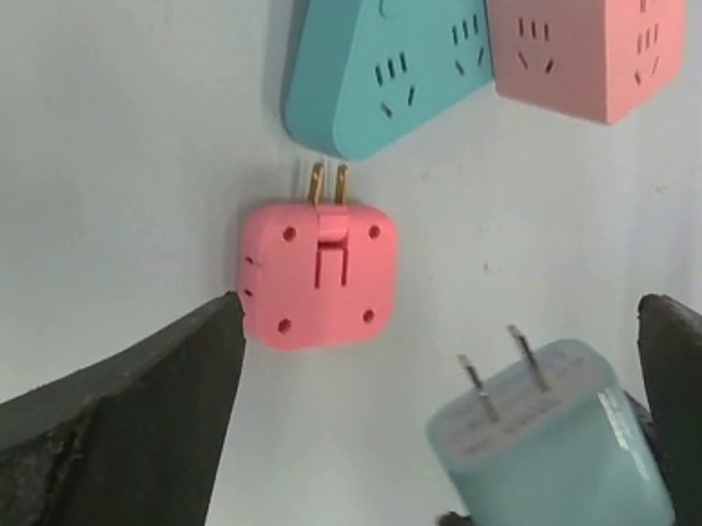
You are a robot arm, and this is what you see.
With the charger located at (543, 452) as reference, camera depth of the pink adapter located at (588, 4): farther.
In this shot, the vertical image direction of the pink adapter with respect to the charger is up.
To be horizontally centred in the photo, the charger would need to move left.
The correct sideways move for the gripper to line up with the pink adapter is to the right.
